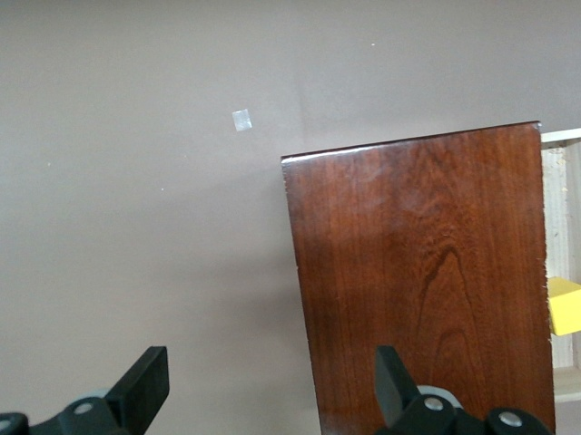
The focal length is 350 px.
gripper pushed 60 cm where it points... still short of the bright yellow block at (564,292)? no
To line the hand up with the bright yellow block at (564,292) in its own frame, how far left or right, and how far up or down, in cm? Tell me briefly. Shift 32.8 cm right and 4.3 cm down.
